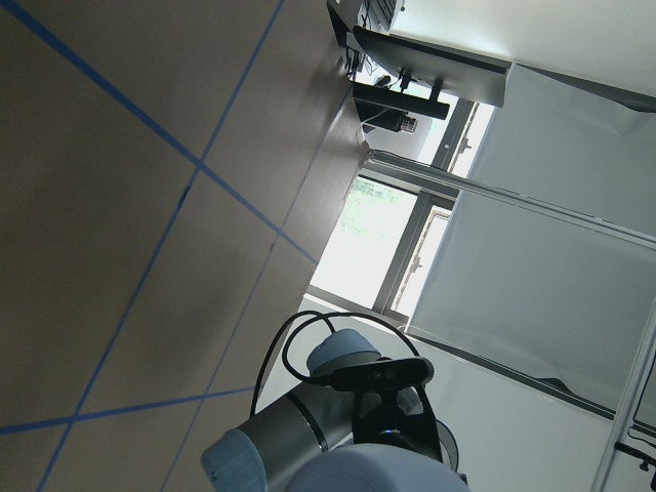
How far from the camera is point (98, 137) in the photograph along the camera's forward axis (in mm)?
515

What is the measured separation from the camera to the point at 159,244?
68.3 cm

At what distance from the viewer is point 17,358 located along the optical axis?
0.521 metres

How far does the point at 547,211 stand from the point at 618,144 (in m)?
1.697

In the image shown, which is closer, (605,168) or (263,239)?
(263,239)

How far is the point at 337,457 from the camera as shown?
29.4cm

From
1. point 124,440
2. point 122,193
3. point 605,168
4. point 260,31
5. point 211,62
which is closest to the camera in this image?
point 122,193

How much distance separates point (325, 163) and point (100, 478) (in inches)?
31.53

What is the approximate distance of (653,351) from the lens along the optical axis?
117.2 cm

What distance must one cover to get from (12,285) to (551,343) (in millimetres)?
2487

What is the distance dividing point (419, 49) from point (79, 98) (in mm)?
669

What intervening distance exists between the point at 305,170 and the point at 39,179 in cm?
67.2

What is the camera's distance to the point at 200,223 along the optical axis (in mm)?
763

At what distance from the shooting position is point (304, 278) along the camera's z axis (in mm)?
1368

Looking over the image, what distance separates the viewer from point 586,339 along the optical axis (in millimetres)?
2409

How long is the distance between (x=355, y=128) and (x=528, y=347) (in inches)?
67.86

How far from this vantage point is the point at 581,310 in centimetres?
243.9

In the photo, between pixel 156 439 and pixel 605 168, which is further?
pixel 605 168

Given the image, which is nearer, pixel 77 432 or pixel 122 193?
pixel 122 193

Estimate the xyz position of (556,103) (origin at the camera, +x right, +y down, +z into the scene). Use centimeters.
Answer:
(131.7, -83.8, 274.5)

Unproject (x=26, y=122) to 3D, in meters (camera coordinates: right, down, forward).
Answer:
(-0.275, -0.114, 0.432)

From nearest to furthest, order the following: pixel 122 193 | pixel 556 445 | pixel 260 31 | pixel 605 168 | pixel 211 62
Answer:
pixel 122 193, pixel 211 62, pixel 260 31, pixel 556 445, pixel 605 168

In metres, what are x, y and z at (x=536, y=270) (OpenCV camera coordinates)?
(1.104, 0.117, 2.520)
